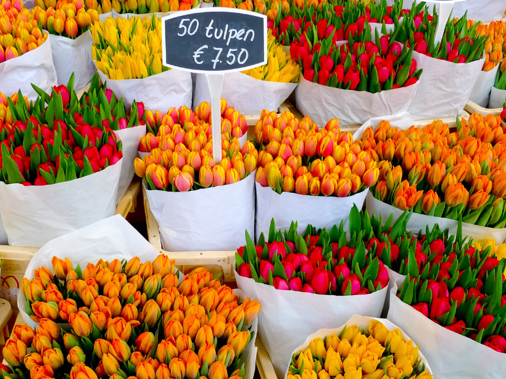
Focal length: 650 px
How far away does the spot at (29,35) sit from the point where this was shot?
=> Close to 1485 millimeters.
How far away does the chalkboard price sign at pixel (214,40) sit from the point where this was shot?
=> Close to 1090 millimeters.
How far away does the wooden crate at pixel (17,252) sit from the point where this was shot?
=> Close to 1229 millimeters.
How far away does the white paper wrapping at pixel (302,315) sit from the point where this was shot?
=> Close to 1077 millimeters.
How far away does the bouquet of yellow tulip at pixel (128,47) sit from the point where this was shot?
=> Close to 1437 millimeters.
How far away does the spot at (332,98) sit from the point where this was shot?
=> Close to 1457 millimeters.
